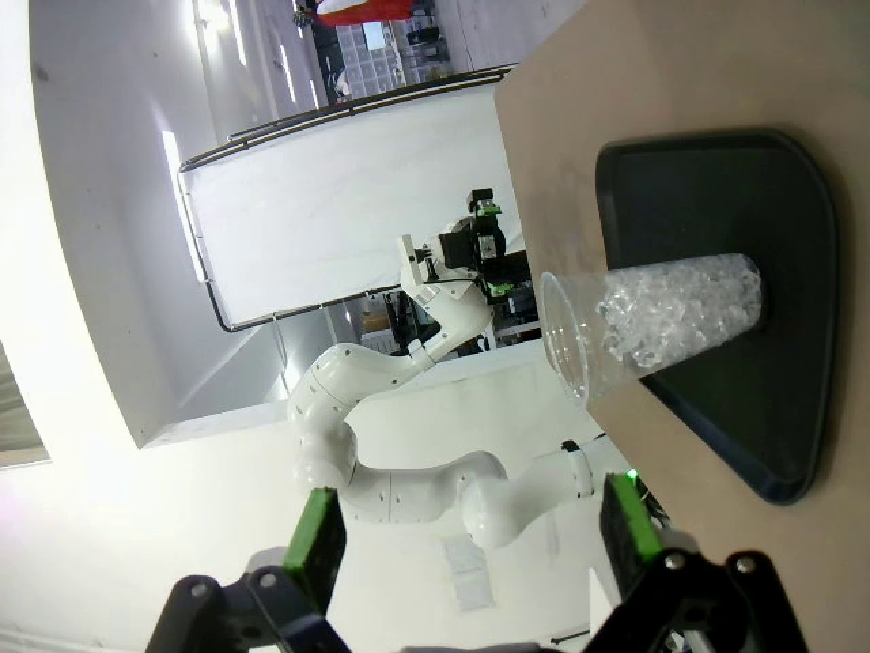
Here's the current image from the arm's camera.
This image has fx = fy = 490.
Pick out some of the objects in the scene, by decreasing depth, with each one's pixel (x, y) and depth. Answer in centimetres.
whiteboard: [316, 215]; 235.4 cm
black tray: [759, 399]; 31.3 cm
clear plastic cup: [605, 331]; 27.3 cm

